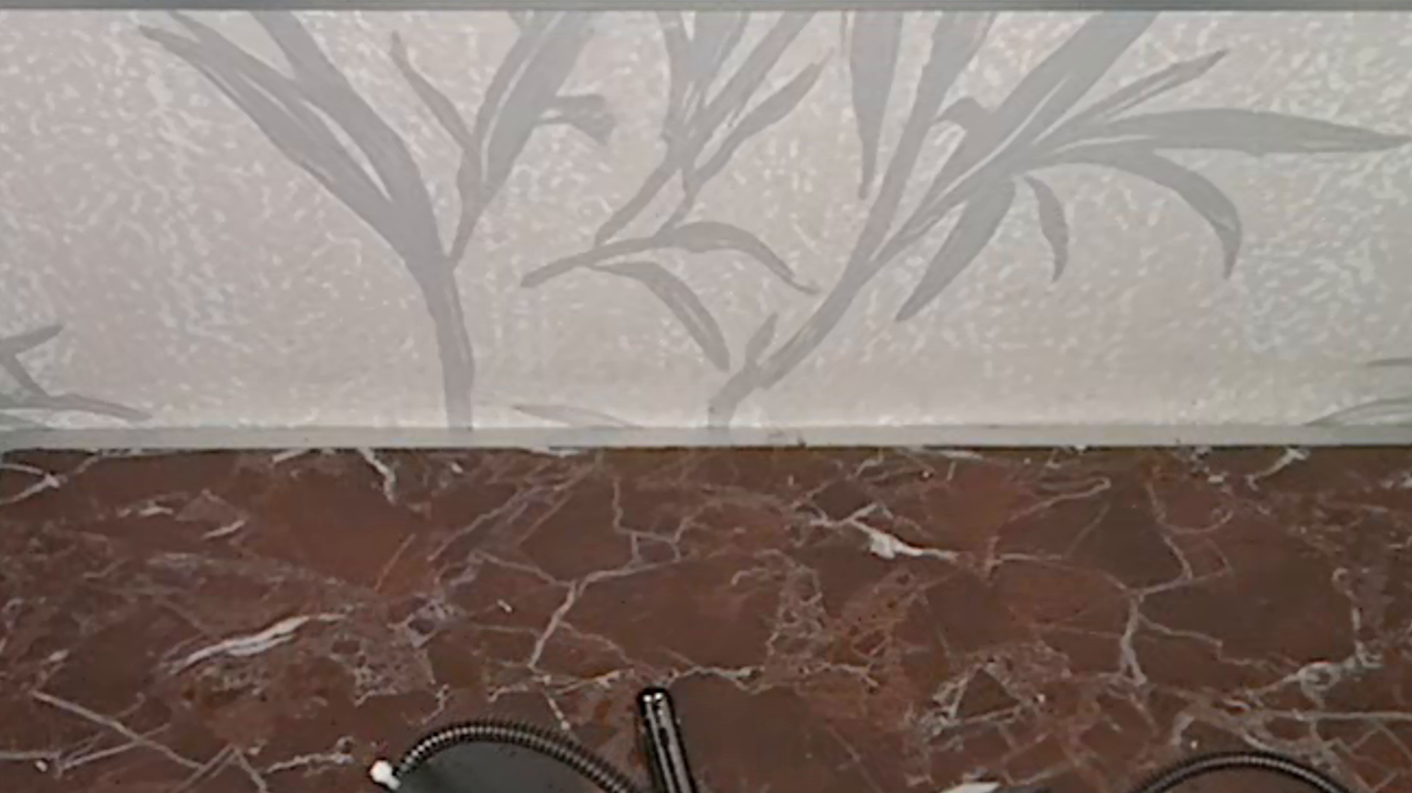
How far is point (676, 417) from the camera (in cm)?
126.5
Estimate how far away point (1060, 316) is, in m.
1.204
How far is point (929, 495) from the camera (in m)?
1.214
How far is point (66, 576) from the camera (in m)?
1.161
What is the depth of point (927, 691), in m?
1.091
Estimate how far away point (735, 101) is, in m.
1.064
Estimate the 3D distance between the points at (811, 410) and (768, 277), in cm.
13.4
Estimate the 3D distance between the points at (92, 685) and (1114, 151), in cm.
78.9
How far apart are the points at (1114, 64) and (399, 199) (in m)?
0.488
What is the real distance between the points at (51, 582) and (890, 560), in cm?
60.7
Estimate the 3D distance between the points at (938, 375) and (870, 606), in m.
0.211
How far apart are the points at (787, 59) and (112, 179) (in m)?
0.465
